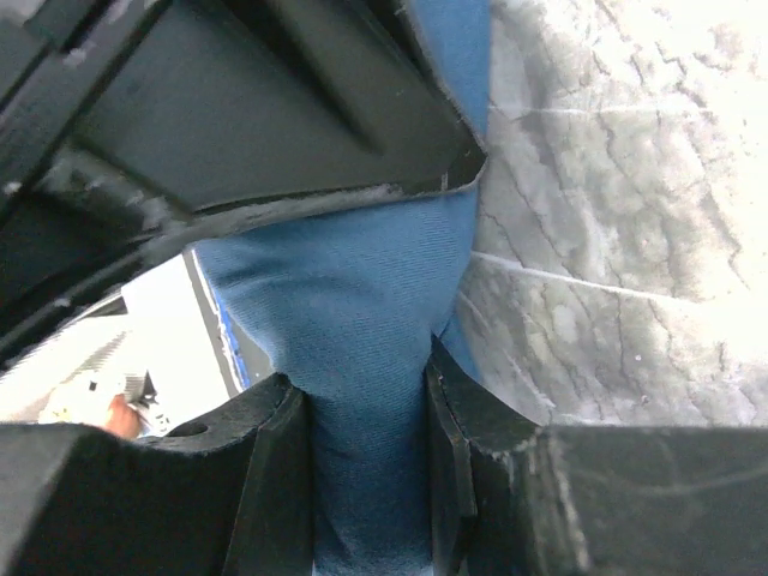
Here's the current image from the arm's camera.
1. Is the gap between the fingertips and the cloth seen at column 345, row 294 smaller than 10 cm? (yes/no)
Yes
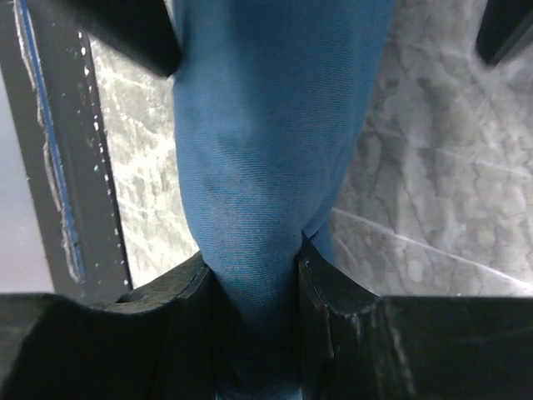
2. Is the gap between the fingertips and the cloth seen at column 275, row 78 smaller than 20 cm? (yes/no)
Yes
